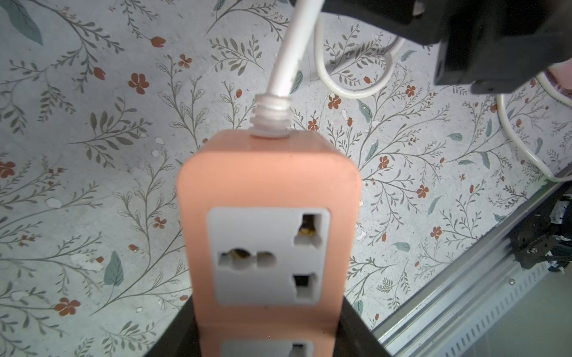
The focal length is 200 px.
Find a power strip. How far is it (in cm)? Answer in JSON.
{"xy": [268, 188], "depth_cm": 5.3}
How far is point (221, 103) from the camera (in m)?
0.19
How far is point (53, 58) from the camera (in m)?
0.16
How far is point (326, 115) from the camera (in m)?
0.21
